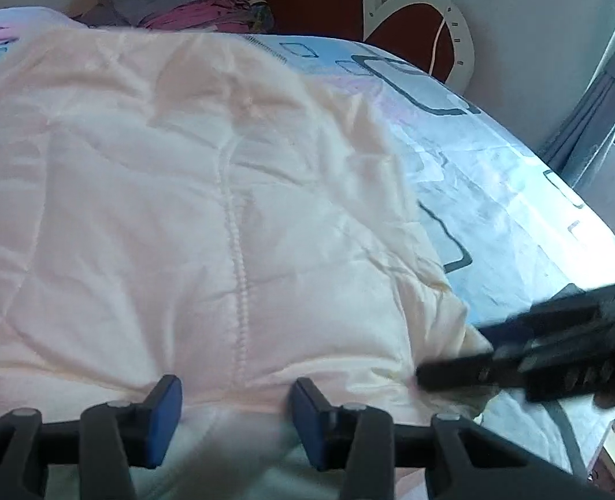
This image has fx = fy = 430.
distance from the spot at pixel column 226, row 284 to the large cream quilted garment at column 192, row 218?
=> 1.2 inches
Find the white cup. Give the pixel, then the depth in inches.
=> no white cup in this image
